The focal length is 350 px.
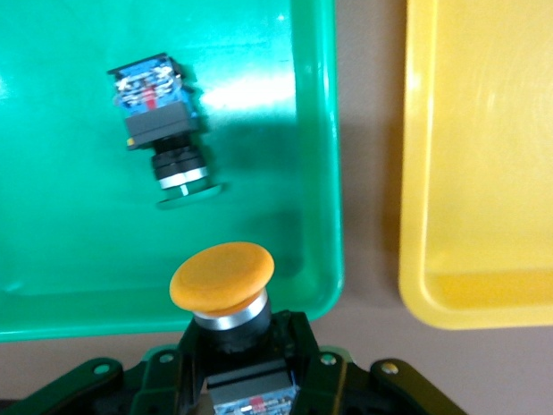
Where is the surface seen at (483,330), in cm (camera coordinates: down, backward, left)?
(8.8, -24.6, -14.9)

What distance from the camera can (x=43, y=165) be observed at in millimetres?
216

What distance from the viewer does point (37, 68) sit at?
20.1cm

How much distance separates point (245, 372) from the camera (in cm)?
12.8

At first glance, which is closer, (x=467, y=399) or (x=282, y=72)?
(x=282, y=72)

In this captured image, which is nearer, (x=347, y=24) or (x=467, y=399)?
(x=347, y=24)

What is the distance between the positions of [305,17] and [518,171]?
16.1 cm

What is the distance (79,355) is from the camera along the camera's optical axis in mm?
252

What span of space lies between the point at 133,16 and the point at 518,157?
0.245 metres

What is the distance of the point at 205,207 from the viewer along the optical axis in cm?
22.2

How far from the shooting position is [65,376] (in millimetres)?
107

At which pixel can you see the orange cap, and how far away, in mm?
(222, 277), 125 mm

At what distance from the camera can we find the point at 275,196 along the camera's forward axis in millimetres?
220

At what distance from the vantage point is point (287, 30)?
7.66 inches

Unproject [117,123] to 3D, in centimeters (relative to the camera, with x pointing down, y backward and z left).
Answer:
(-5.1, -20.9, 9.7)

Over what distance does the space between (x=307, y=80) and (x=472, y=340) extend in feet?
0.706

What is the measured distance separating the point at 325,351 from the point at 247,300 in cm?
3.3
